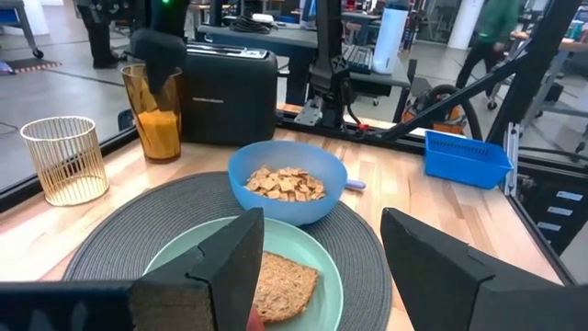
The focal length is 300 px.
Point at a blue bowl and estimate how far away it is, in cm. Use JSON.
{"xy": [278, 154], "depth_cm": 50.9}
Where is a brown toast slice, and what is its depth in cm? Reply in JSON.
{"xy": [287, 283], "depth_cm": 31.0}
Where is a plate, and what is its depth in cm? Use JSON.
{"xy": [288, 242], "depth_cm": 36.7}
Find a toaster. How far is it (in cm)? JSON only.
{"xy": [230, 74], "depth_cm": 53.8}
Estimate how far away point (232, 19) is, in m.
1.160
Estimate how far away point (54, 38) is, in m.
4.855
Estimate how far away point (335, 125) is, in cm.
71.3
